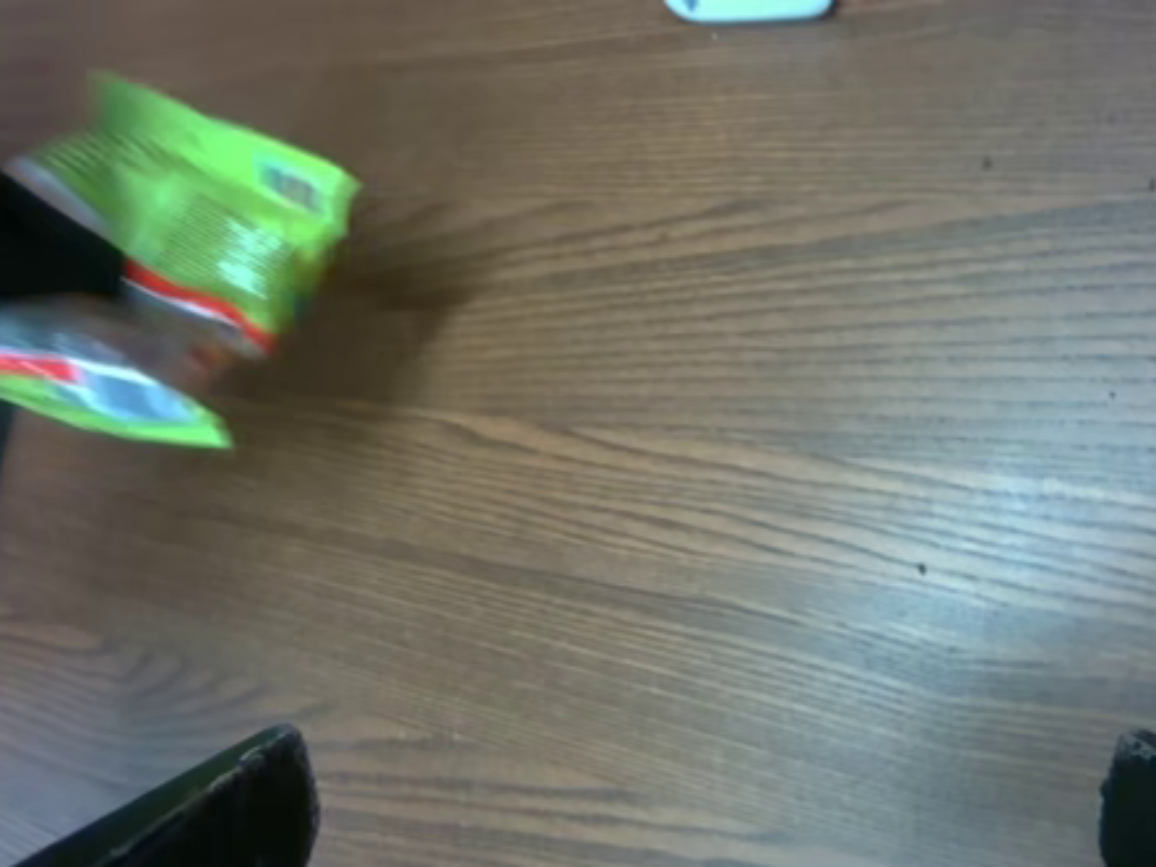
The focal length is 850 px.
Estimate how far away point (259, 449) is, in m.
0.499
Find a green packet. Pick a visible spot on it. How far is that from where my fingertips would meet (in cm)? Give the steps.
Where the fingertips would meet: at (701, 775), depth ≈ 9.5 cm
Green packet: at (217, 204), depth ≈ 37.6 cm
Ahead = object depth − fingertip depth = 37.6 − 9.5 = 28.1 cm
Right of the fingertips ≈ -21.8 cm
Down from the fingertips ≈ -15.2 cm
Total distance = √(ahead² + right² + down²) = √(28.1² + (-21.8)² + (-15.2)²) = 38.7 cm
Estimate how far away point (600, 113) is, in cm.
45.1
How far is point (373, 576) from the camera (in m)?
0.456
